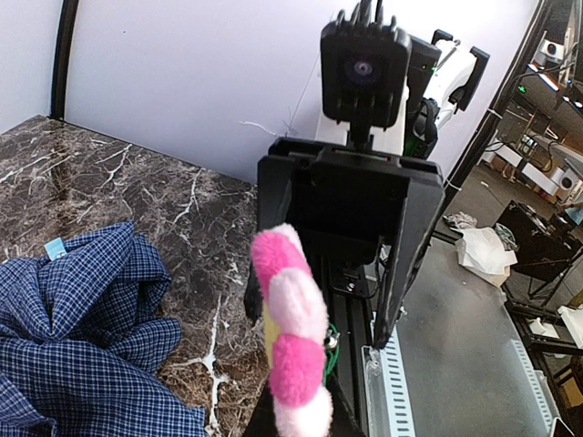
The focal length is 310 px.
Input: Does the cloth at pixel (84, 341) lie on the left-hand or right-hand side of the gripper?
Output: It's left for the cloth at pixel (84, 341).
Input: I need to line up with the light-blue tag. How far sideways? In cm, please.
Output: For the light-blue tag: 22.9 cm left.
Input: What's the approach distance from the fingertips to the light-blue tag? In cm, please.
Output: Roughly 15.0 cm ahead of the tips.
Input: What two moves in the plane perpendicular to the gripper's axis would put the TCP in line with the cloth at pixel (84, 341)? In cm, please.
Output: It's 15.8 cm left and 7.9 cm down in the gripper's frame.
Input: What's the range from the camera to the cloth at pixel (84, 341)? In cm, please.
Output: It's 19.2 cm away.
